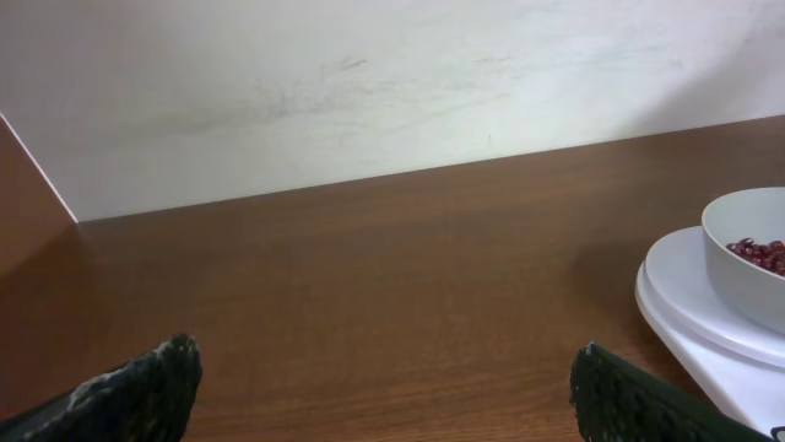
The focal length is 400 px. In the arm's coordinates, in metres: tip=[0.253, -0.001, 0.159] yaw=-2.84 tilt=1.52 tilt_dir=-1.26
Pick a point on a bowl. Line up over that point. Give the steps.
Bowl: at (745, 214)
Where the gripper would land: below the picture
Offset right in the picture ≈ 0.241 m
Offset up in the picture ≈ 0.187 m
Picture right, in the arm's axes = (cos(yaw), sin(yaw)) = (cos(-2.84), sin(-2.84)) = (-0.955, -0.297)
Picture up, in the arm's axes = (-sin(yaw), cos(yaw)) = (0.297, -0.955)
Move = offset right * picture right + offset up * picture up = 0.241 * (-0.955, -0.297) + 0.187 * (0.297, -0.955) = (-0.175, -0.250) m
Goal = tip + move = (0.253, -0.001) + (-0.175, -0.250) = (0.078, -0.251) m
Distance to move = sqrt((-0.175)^2 + (-0.250)^2) = 0.305 m
Lined up before moving (within 0.02 m)? 0.305 >= 0.02, so no
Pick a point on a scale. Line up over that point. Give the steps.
Scale: at (729, 350)
Where the gripper would land: below the picture
Offset right in the picture ≈ 0.183 m
Offset up in the picture ≈ 0.106 m
Picture right, in the arm's axes = (cos(yaw), sin(yaw)) = (cos(-2.84), sin(-2.84)) = (-0.955, -0.297)
Picture up, in the arm's axes = (-sin(yaw), cos(yaw)) = (0.297, -0.955)
Move = offset right * picture right + offset up * picture up = 0.183 * (-0.955, -0.297) + 0.106 * (0.297, -0.955) = (-0.143, -0.156) m
Goal = tip + move = (0.253, -0.001) + (-0.143, -0.156) = (0.110, -0.157) m
Distance to move = sqrt((-0.143)^2 + (-0.156)^2) = 0.212 m
Lined up before moving (within 0.02 m)? 0.212 >= 0.02, so no
